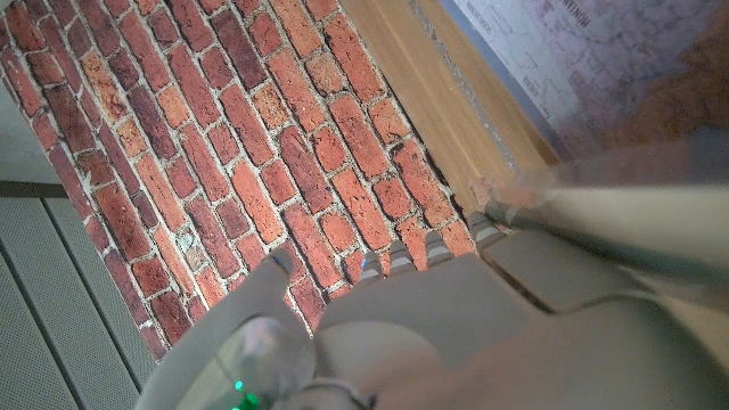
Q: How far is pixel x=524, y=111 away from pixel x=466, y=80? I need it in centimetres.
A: ~7.6 centimetres
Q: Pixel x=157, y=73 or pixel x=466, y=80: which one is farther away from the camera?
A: pixel x=157, y=73
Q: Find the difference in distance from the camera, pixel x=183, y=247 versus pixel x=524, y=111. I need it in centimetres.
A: ~41.6 centimetres
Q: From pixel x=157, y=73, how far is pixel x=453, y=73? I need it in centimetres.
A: ~69.0 centimetres
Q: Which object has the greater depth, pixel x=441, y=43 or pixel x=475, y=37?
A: pixel x=441, y=43
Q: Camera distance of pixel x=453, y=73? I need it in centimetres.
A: ~27.0 centimetres
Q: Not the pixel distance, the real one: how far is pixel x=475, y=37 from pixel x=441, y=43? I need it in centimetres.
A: ~6.1 centimetres
